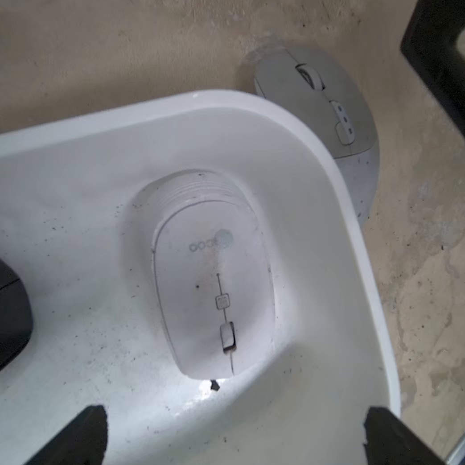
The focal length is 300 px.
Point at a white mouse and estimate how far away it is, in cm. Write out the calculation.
Pixel: (326, 104)
Edge pixels: (277, 52), (378, 178)
Span in pixels = √((378 - 277)² + (178 - 52)²) = 161 px
Real span ≈ 8.1 cm
Depth = focal length · real span / span in pixels = 300 · 8.1 / 161 = 15.1 cm
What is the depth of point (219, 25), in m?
0.159
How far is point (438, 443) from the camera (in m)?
0.210
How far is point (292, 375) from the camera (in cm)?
17.4
